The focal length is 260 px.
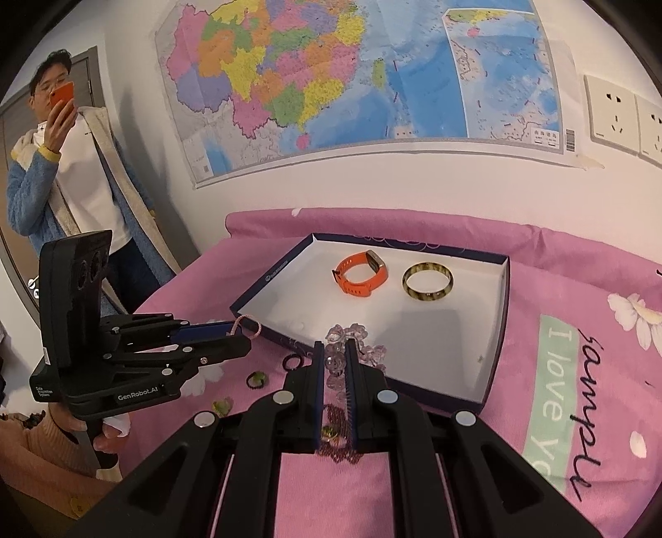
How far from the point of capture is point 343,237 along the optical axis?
0.38 metres

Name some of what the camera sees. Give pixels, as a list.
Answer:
- person (62, 166)
- black ring (292, 363)
- clear pink bead bracelet (346, 333)
- watch (362, 275)
- bangle (428, 282)

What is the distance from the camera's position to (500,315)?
215mm

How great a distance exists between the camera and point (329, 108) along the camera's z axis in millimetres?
328

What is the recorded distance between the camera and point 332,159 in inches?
15.39

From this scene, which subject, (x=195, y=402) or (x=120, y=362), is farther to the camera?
(x=195, y=402)

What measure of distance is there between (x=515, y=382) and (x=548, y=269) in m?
0.19

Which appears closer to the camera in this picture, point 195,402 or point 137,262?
point 195,402

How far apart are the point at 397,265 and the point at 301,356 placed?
170 millimetres

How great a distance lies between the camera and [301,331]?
0.28 metres

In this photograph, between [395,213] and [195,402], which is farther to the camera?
[395,213]

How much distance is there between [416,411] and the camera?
0.219 feet

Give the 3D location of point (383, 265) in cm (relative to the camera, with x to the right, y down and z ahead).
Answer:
(6.1, -2.4, 30.0)

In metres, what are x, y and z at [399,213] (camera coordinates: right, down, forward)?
(0.103, -0.113, 0.374)

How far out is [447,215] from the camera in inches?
13.05

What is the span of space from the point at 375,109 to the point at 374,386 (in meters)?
0.36

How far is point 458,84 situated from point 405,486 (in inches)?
14.43

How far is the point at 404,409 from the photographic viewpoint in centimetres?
6.8
